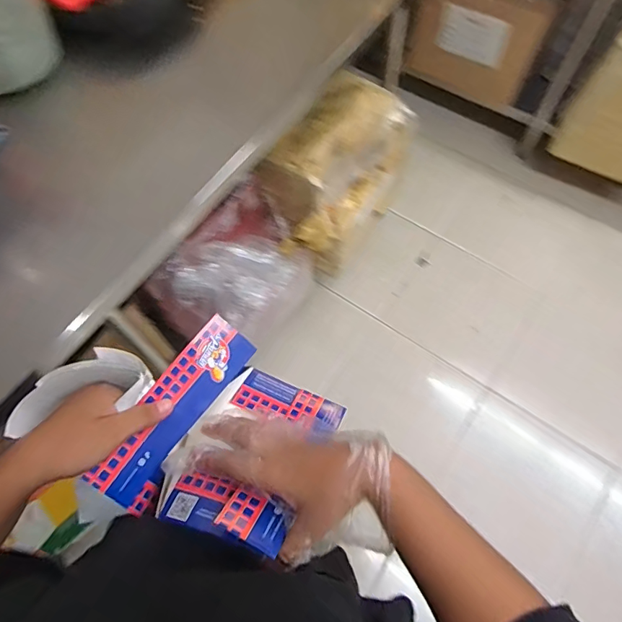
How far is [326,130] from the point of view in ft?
3.485

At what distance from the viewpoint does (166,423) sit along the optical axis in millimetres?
403

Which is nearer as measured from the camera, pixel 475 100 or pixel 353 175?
pixel 353 175

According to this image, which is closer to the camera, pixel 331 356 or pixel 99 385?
pixel 99 385

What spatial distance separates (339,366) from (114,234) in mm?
747

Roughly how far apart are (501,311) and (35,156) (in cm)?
125.1

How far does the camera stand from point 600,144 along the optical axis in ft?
4.594

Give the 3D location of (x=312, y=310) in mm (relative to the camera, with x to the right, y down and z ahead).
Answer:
(6, -1, 1462)

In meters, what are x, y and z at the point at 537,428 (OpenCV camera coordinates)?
(0.640, 0.334, 1.307)

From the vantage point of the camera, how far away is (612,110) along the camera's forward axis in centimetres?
132.9

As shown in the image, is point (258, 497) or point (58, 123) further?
point (58, 123)

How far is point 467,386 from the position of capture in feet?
4.487

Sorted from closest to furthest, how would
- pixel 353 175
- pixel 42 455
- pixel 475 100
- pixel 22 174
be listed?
pixel 42 455
pixel 22 174
pixel 353 175
pixel 475 100

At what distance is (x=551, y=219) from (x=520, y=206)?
11.5cm

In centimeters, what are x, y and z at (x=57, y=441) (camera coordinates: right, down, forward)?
(-18.6, 9.6, 33.9)

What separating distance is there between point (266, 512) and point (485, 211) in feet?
5.372

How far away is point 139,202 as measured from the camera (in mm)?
1011

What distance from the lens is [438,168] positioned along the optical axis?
178.1cm

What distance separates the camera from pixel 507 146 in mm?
1639

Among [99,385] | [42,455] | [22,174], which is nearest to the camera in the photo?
[42,455]

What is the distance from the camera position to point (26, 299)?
0.954 m

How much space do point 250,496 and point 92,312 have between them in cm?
42.5

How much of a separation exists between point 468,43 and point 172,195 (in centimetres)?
113.0
